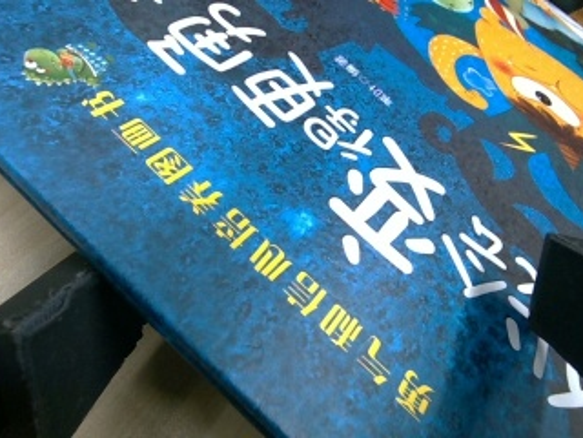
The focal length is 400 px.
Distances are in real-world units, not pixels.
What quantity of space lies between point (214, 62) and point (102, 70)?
0.087 ft

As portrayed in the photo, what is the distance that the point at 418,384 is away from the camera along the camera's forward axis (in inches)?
2.93

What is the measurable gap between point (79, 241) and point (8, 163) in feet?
0.064

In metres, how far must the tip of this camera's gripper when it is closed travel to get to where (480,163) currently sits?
0.054

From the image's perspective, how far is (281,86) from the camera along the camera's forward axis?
4.15 inches

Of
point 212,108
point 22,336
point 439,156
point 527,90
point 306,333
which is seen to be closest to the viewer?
point 22,336

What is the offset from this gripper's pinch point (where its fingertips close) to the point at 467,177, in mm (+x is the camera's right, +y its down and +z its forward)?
(39, -19, 4)

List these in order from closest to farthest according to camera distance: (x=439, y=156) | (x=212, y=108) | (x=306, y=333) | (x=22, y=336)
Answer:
1. (x=22, y=336)
2. (x=306, y=333)
3. (x=212, y=108)
4. (x=439, y=156)

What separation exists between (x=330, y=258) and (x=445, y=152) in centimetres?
6.1

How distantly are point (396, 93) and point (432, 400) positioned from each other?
0.309 ft

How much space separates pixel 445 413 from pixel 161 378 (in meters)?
0.071

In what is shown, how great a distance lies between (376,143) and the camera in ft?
0.351

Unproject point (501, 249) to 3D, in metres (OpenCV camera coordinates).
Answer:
(0.056, 0.008, 0.102)

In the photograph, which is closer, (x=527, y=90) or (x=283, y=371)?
(x=283, y=371)

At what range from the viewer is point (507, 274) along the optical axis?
98mm

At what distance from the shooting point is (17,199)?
0.384 ft

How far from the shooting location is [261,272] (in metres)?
0.075

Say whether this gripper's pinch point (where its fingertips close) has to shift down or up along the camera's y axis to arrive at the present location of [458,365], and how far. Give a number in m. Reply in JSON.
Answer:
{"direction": "down", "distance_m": 0.024}

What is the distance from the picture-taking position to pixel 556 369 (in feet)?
0.287

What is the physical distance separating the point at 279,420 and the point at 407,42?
5.88 inches

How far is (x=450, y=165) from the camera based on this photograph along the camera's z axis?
0.383 feet

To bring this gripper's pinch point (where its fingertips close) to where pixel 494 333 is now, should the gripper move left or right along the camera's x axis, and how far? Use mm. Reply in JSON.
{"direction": "right", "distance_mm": 32}

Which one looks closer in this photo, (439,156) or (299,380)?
(299,380)

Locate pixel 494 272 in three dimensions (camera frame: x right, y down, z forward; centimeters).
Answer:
(5.1, 1.3, 9.7)

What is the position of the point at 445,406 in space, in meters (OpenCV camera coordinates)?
(0.029, 0.036, 0.074)

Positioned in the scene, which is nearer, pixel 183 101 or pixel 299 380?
pixel 299 380

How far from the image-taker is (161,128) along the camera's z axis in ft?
0.277
